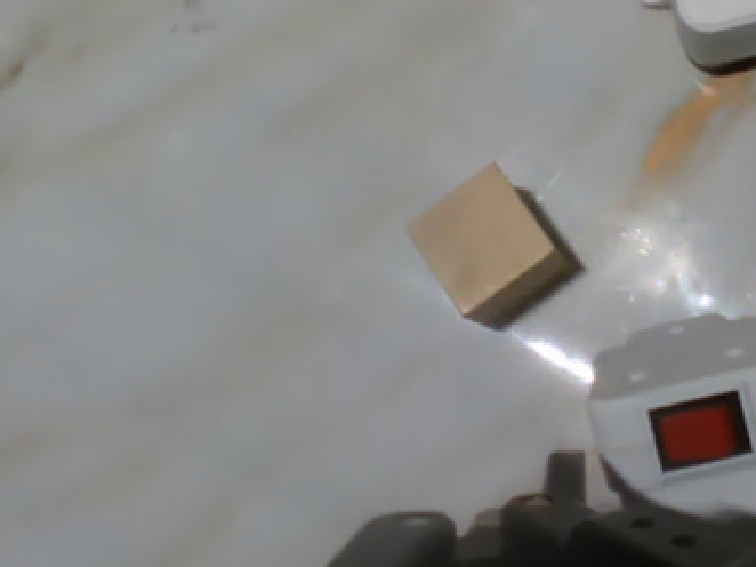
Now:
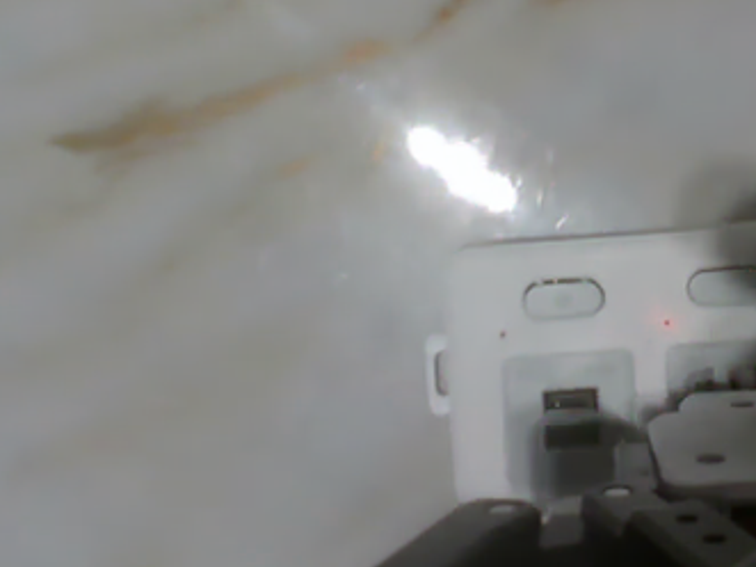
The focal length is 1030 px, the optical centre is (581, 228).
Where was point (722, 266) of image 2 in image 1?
out of view
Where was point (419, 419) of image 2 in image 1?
[631, 19]
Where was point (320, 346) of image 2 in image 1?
out of view
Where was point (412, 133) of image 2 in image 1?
out of view
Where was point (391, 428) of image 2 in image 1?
[607, 32]
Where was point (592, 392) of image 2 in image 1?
out of view
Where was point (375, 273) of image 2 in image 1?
out of view
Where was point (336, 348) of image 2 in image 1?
out of view
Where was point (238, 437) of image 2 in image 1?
[466, 66]
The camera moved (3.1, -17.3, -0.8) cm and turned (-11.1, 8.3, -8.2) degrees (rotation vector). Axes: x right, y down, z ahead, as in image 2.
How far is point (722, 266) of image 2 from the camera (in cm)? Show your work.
In image 1: out of view, so can't triangulate
Depth: about 26.1 cm
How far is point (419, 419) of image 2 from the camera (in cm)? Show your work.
In image 1: (631, 19)
Lens distortion: small
With the camera's turn undone = (631, 19) rotated by (11.1, -8.3, 8.2) degrees = (526, -201)
Shift in y = -201 - 419 = -620 px
Pixels from centre = -201 - 228 = -429 px
Depth = (focal length * move down - pixels from centre * move ahead) / shift = (1030 * (-17.3) - (-429) * (-0.8)) / (-620) = (-17819 - 343.2) / (-620) = -18162.2 / (-620) = 29.3 cm
